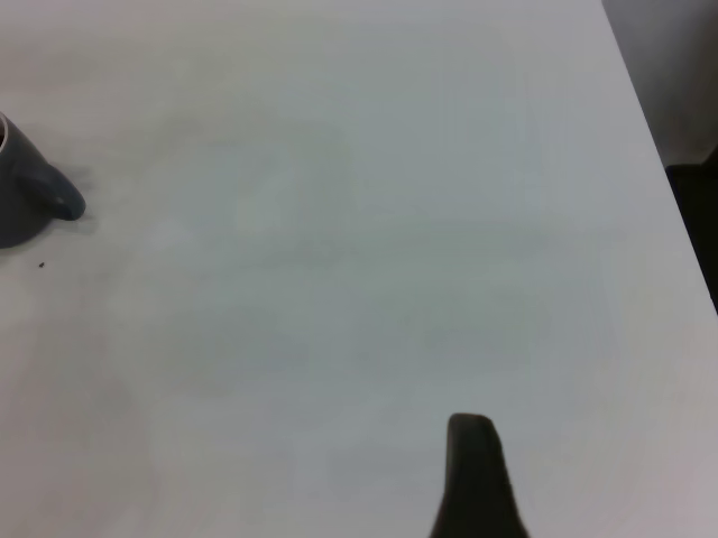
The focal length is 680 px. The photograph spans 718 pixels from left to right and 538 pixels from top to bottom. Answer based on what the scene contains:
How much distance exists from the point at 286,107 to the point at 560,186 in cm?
26.1

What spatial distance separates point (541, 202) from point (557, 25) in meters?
0.229

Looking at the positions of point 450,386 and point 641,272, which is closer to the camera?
point 450,386

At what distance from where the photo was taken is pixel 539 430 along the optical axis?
48.8 cm

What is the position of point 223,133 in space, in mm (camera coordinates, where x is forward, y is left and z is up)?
(629, 119, 130)

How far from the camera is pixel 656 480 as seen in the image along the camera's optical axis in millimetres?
471

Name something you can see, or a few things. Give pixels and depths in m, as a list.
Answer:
- cup [24,198]: 0.543 m

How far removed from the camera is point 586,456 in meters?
0.479

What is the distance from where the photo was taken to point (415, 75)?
66.8 cm

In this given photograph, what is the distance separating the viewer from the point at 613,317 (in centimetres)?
53.4

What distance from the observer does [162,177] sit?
1.977 feet

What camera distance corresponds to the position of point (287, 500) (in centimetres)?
46.3

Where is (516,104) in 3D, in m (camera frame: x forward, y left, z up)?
(0.648, -0.155, 0.161)

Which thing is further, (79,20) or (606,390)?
(79,20)

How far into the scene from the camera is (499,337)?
1.720 feet

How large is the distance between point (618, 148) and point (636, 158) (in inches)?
0.71

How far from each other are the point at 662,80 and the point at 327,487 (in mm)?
1105

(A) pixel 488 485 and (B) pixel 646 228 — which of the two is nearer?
(A) pixel 488 485
